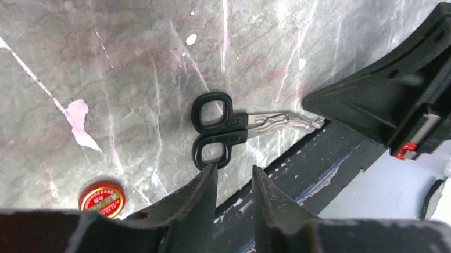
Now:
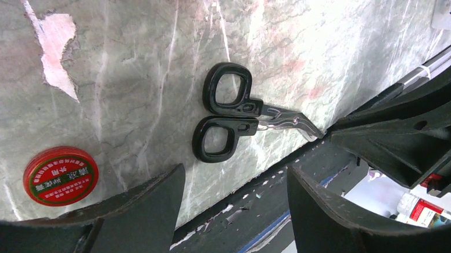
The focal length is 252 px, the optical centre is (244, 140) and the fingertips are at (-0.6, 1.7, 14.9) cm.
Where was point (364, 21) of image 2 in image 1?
[344, 11]
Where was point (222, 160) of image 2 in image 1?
[222, 166]
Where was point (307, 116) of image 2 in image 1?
[298, 113]
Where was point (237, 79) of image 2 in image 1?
[220, 102]
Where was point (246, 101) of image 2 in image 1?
[231, 118]
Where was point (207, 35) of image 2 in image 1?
[184, 78]
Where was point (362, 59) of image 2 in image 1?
[352, 45]
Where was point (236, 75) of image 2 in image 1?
[217, 100]
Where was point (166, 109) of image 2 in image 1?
[165, 140]
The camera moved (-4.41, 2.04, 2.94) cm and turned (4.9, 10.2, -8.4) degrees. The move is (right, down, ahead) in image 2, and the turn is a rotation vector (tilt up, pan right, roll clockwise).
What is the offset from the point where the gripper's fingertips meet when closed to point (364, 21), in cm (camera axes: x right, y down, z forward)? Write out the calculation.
In image 1: (344, 11)
Lens distortion: small
With the camera's turn undone = (344, 11) rotated by (-4.9, -10.2, 8.4) degrees = (307, 55)
Disparity in x = 307 - 364 = -57 px
Pixels from centre = 307 - 244 = 63 px
Depth = (focal length * move right - pixels from centre * move ahead) / disparity = (252 * (-4.41) - 63 * 2.94) / (-57) = (-1111.32 - 185.22) / (-57) = -1296.54 / (-57) = 22.7 cm
Right of the camera: about 11.0 cm
Down from the camera: about -10.9 cm
From the fingertips = (right, down, depth) - fingertips = (11.0, -10.9, 22.7) - (-0.6, 1.7, 14.9) = (11.6, -12.6, 7.8) cm
Would closing now pinch that exact spot? no
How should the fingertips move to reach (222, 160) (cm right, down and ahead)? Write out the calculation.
In image 1: (222, 166)
Lens distortion: small
With the camera's turn undone = (222, 166) rotated by (-4.9, -10.2, 8.4) degrees = (170, 182)
Disparity in x = 170 - 222 = -52 px
Pixels from centre = 170 - 244 = -74 px
Depth = (focal length * move right - pixels from centre * move ahead) / disparity = (252 * (-4.41) - (-74) * 2.94) / (-52) = (-1111.32 - (-217.56)) / (-52) = -893.76 / (-52) = 17.2 cm
Right of the camera = (x - centre x) * depth / focal length = (222 - 244) * 17.2 / 252 = -1.5 cm
Down from the camera = (y - centre y) * depth / focal length = (160 - 140) * 17.2 / 252 = 1.4 cm
From the fingertips = (right, down, depth) - fingertips = (-1.5, 1.4, 17.2) - (-0.6, 1.7, 14.9) = (-0.9, -0.3, 2.3) cm
Would closing now pinch that exact spot? no
